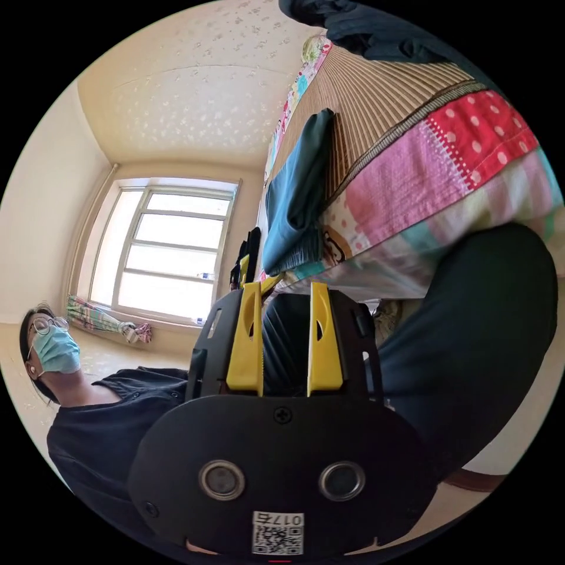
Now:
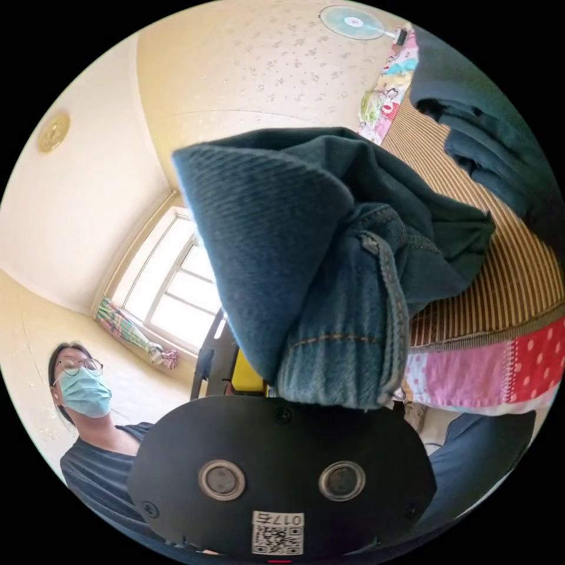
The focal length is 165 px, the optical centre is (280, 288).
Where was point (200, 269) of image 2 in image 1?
[153, 235]
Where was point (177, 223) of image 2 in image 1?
[122, 196]
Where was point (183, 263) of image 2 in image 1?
[135, 235]
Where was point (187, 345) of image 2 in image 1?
[157, 315]
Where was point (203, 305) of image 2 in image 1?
[163, 269]
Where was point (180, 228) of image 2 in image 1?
[127, 200]
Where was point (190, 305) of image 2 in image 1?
[151, 274]
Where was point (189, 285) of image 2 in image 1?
[146, 254]
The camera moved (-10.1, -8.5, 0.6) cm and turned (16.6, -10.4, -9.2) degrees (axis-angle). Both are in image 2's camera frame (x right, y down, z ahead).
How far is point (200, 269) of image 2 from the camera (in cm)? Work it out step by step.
In image 1: (153, 235)
Lens distortion: too large to triangulate
Estimated depth ≈ 195.6 cm
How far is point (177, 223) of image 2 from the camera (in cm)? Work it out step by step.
In image 1: (122, 196)
Lens distortion: too large to triangulate
Estimated depth ≈ 218.7 cm
